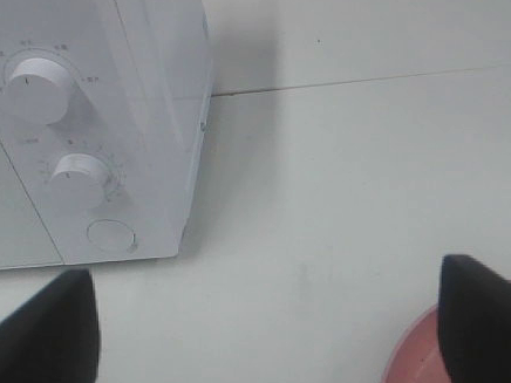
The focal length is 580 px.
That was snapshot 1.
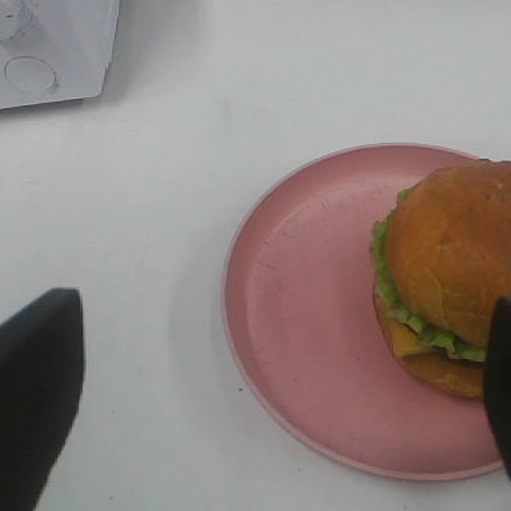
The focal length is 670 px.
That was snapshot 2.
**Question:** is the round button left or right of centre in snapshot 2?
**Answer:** left

